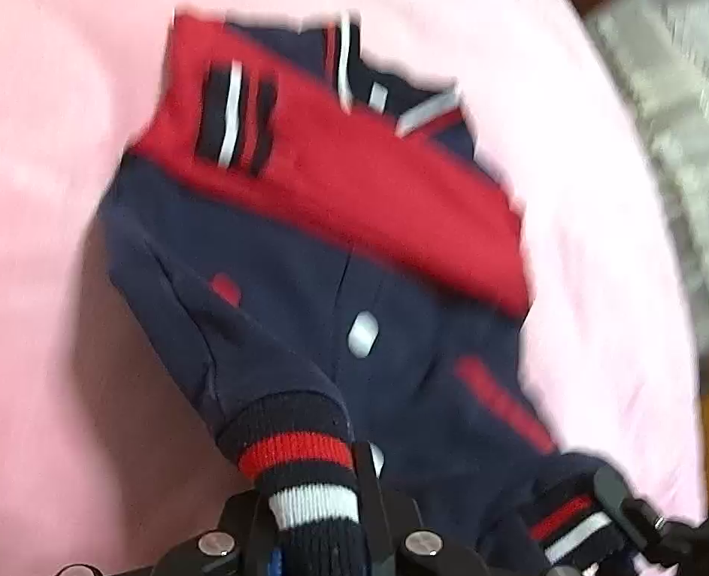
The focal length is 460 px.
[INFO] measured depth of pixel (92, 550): 15 centimetres
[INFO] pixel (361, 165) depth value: 31 centimetres
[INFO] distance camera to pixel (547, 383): 39 centimetres
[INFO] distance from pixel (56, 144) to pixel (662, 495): 76 centimetres
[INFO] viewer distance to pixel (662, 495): 50 centimetres
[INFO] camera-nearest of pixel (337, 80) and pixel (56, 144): pixel (56, 144)
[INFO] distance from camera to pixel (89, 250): 20 centimetres
